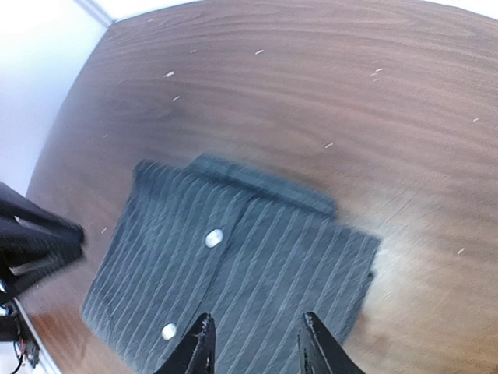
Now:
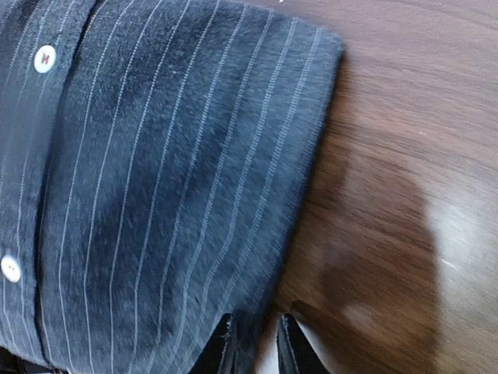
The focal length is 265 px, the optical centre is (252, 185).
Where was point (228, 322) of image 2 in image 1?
on the gripper
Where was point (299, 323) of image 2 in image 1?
on the gripper
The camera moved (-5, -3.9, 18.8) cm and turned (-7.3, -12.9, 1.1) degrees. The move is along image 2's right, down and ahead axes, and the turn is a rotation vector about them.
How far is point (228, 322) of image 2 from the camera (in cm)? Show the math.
Same point in image 1: it moves with the camera, so can't triangulate
Depth ≈ 8.3 cm
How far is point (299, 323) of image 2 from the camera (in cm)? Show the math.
Same point in image 1: it moves with the camera, so can't triangulate
Depth ≈ 10.1 cm
